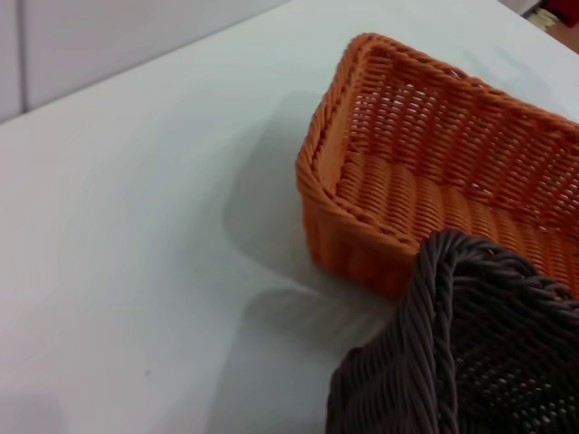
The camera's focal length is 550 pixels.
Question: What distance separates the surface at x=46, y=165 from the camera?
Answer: Roughly 369 mm.

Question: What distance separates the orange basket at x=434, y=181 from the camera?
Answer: Roughly 494 mm.

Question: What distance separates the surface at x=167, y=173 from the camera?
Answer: Roughly 405 mm.

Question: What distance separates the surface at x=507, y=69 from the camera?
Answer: Roughly 669 mm.

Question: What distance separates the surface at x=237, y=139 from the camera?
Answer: Roughly 448 mm.

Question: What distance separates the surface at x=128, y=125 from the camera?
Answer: Roughly 420 mm.

